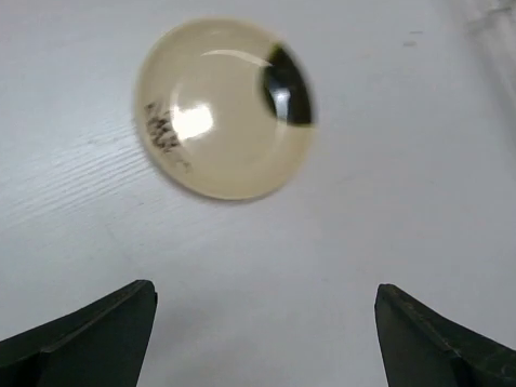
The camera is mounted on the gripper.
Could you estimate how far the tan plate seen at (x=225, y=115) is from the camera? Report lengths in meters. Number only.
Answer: 0.37
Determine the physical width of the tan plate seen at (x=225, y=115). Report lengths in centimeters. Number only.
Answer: 15
